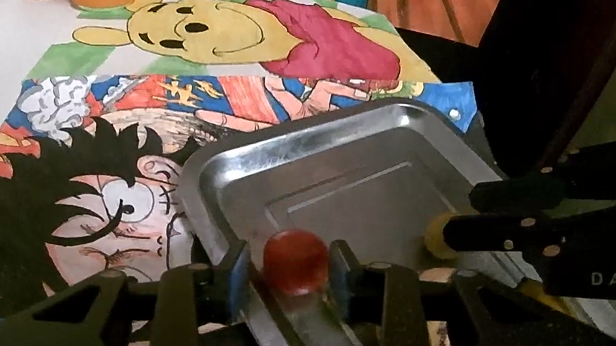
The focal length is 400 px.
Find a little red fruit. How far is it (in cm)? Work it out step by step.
Position in the image: (293, 254)
Edge pixels: (295, 229), (295, 295)
Span in the image = 295 − 229 = 66 px
Physical span ≈ 3.0 cm
Depth = focal length × physical span / span in the image = 400 × 3.0 / 66 = 18.2 cm
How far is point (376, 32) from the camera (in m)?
0.46
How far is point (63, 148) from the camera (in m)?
0.22
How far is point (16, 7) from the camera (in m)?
0.34
